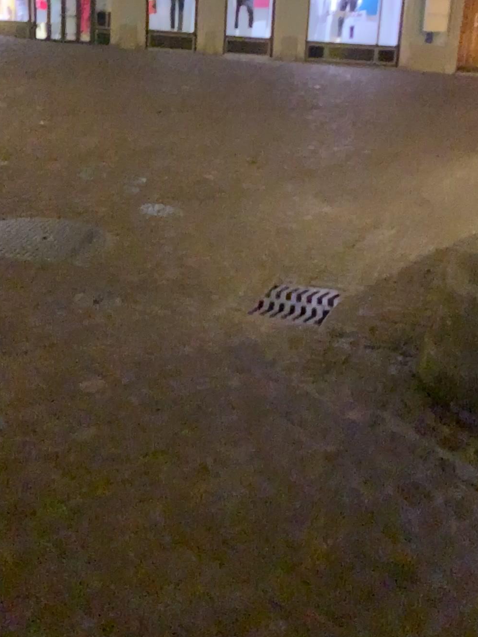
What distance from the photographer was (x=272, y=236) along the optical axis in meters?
4.63

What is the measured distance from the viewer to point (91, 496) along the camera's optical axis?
217 cm

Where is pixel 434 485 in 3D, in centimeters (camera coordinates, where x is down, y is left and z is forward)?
(51, -61, 240)

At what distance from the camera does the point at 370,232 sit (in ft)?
15.5

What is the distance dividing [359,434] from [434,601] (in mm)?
731

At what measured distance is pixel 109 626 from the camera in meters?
1.76

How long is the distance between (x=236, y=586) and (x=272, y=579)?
10cm

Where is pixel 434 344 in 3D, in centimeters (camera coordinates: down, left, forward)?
(10, -75, 291)

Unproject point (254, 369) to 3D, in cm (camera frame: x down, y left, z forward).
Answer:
(20, -6, 300)

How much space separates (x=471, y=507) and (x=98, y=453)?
3.71 feet

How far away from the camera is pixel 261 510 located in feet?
7.16

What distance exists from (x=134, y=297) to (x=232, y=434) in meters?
1.23

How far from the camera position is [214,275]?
3.96m

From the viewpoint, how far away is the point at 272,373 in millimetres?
2987

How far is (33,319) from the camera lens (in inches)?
127

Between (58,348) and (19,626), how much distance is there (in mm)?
1405

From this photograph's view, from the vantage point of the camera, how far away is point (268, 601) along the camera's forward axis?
188cm
